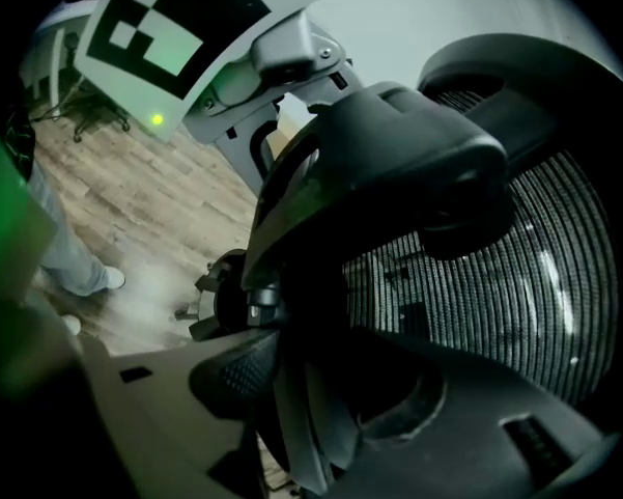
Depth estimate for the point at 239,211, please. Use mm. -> 1344 mm
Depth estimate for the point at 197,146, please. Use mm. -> 1141 mm
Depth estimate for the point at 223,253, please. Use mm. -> 1104 mm
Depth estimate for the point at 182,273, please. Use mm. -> 841 mm
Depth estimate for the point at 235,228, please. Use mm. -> 1260 mm
